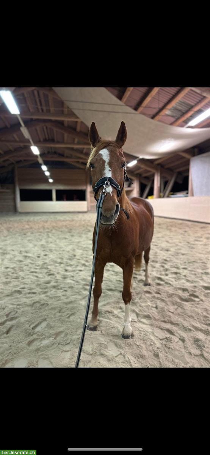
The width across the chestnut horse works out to 0.53 m.
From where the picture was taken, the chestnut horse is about 1.97 m away.
